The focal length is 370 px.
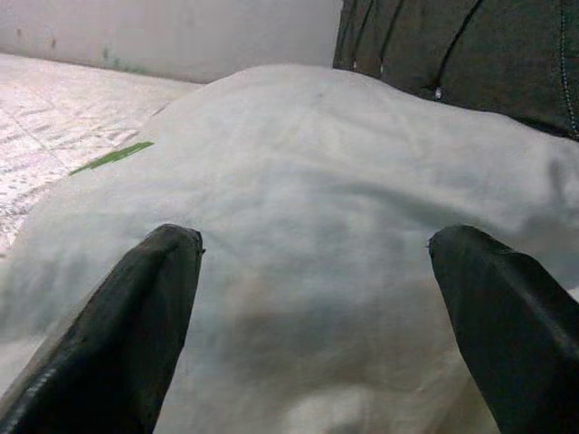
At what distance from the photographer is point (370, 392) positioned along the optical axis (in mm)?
155

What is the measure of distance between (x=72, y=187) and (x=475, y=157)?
200mm

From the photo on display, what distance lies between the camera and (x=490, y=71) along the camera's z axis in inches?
13.36

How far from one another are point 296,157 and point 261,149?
0.019 meters

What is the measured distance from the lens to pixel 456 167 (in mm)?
167

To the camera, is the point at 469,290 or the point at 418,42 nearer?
the point at 469,290

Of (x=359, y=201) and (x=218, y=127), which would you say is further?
(x=218, y=127)

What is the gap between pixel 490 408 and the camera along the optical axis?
7.7 cm

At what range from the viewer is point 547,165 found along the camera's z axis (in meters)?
0.171

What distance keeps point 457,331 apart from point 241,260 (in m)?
0.086

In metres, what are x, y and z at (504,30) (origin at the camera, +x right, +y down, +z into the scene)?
(0.190, -0.162, 0.327)

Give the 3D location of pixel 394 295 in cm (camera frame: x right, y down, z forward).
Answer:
(4.2, 3.3, 14.9)

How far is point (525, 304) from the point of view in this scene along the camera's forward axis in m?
0.066

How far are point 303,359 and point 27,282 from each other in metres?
0.130

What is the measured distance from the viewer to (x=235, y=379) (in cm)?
14.8

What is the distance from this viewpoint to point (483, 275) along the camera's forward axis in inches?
3.13

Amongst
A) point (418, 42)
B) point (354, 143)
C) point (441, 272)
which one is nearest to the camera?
point (441, 272)
